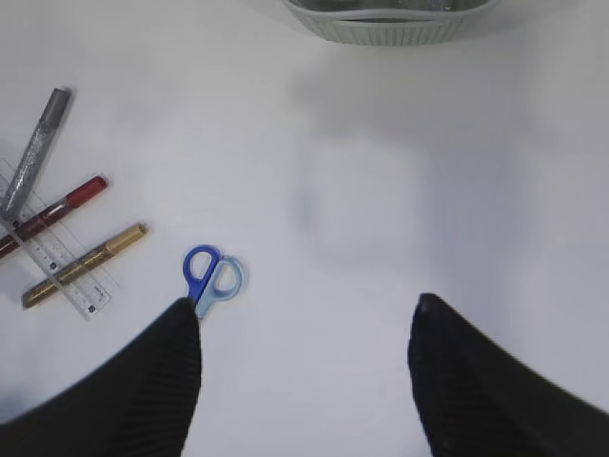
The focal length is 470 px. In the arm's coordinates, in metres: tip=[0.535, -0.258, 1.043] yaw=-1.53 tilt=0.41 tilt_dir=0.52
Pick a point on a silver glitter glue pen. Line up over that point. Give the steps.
Silver glitter glue pen: at (20, 188)
Going straight down, the gripper lands at: (358, 221)
Error right in the picture ~ -0.292 m
Error up in the picture ~ 0.027 m
Picture right, in the arm's axes = (cos(yaw), sin(yaw)) = (cos(-1.53), sin(-1.53)) = (0.041, -0.999)
Picture up, in the arm's axes = (-sin(yaw), cos(yaw)) = (0.999, 0.041)
Move = error right * picture right + error up * picture up = -0.292 * (0.041, -0.999) + 0.027 * (0.999, 0.041) = (0.015, 0.293) m
Target = tip + move = (0.535, -0.258) + (0.015, 0.293) = (0.550, 0.035) m
Length of the move = sqrt(0.015**2 + 0.293**2) = 0.293 m
Lined up before the move (within 0.02 m)? 0.293 >= 0.02, so no
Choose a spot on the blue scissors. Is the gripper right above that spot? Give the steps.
Blue scissors: at (204, 290)
Going straight down, the gripper lands at: (358, 221)
Error right in the picture ~ -0.125 m
Error up in the picture ~ -0.057 m
Picture right, in the arm's axes = (cos(yaw), sin(yaw)) = (cos(-1.53), sin(-1.53)) = (0.041, -0.999)
Picture up, in the arm's axes = (-sin(yaw), cos(yaw)) = (0.999, 0.041)
Move = error right * picture right + error up * picture up = -0.125 * (0.041, -0.999) + (-0.057) * (0.999, 0.041) = (-0.062, 0.123) m
Target = tip + move = (0.535, -0.258) + (-0.062, 0.123) = (0.473, -0.135) m
Length of the move = sqrt((-0.062)**2 + 0.123**2) = 0.138 m
Lined up (within 0.02 m)? 0.138 >= 0.02, so no
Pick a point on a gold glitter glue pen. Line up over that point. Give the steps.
Gold glitter glue pen: at (124, 240)
Going straight down, the gripper lands at: (358, 221)
Error right in the picture ~ -0.193 m
Error up in the picture ~ -0.016 m
Picture right, in the arm's axes = (cos(yaw), sin(yaw)) = (cos(-1.53), sin(-1.53)) = (0.041, -0.999)
Picture up, in the arm's axes = (-sin(yaw), cos(yaw)) = (0.999, 0.041)
Move = error right * picture right + error up * picture up = -0.193 * (0.041, -0.999) + (-0.016) * (0.999, 0.041) = (-0.024, 0.192) m
Target = tip + move = (0.535, -0.258) + (-0.024, 0.192) = (0.511, -0.066) m
Length of the move = sqrt((-0.024)**2 + 0.192**2) = 0.193 m
Lined up before the move (within 0.02 m)? 0.193 >= 0.02, so no
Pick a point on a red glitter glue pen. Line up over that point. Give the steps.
Red glitter glue pen: at (34, 226)
Going straight down, the gripper lands at: (358, 221)
Error right in the picture ~ -0.277 m
Error up in the picture ~ -0.006 m
Picture right, in the arm's axes = (cos(yaw), sin(yaw)) = (cos(-1.53), sin(-1.53)) = (0.041, -0.999)
Picture up, in the arm's axes = (-sin(yaw), cos(yaw)) = (0.999, 0.041)
Move = error right * picture right + error up * picture up = -0.277 * (0.041, -0.999) + (-0.006) * (0.999, 0.041) = (-0.017, 0.276) m
Target = tip + move = (0.535, -0.258) + (-0.017, 0.276) = (0.518, 0.018) m
Length of the move = sqrt((-0.017)**2 + 0.276**2) = 0.277 m
Lined up before the move (within 0.02 m)? 0.277 >= 0.02, so no
